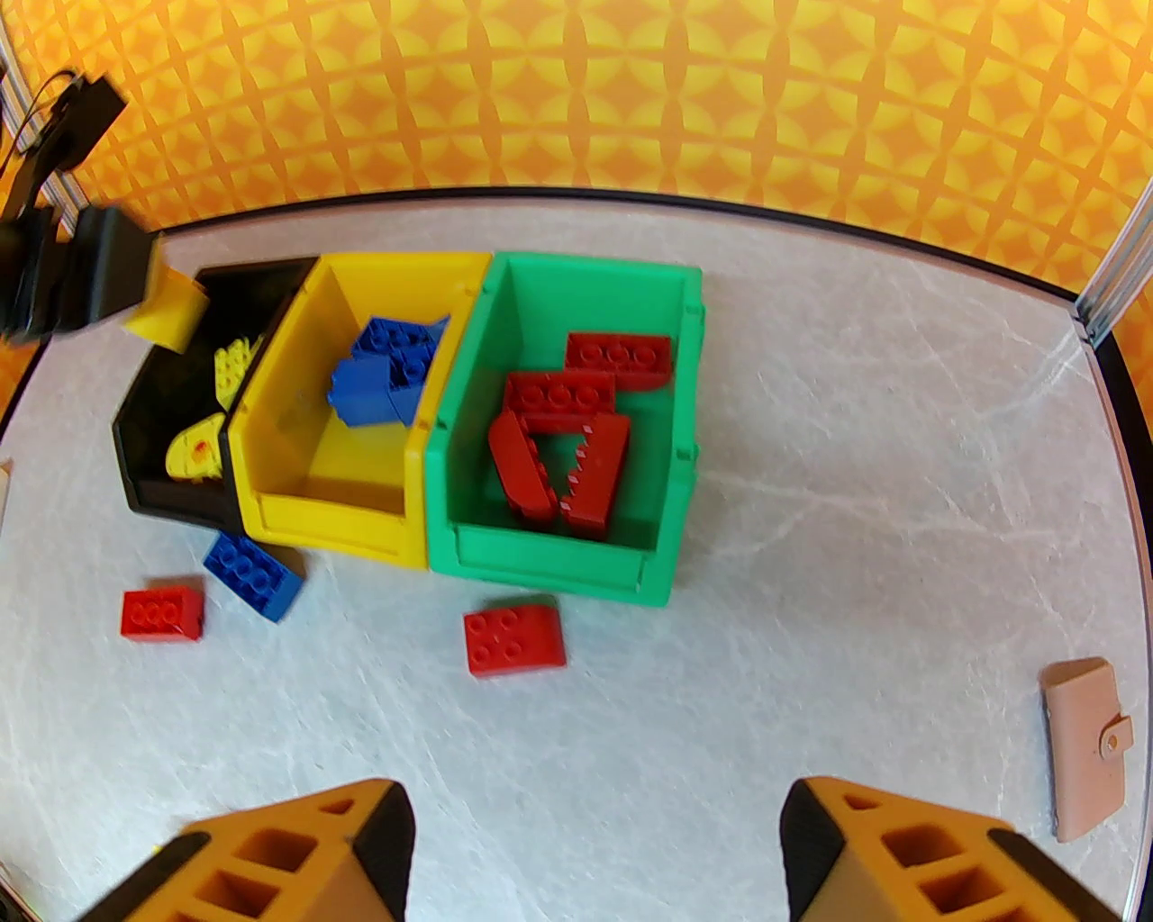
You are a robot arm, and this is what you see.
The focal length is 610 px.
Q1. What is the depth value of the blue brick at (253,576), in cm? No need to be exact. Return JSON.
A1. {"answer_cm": 31}

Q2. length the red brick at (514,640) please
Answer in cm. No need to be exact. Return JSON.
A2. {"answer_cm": 5}

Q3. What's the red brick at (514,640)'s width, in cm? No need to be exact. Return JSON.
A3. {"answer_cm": 3}

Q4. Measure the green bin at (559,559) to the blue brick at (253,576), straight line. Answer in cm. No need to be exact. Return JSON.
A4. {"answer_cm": 18}

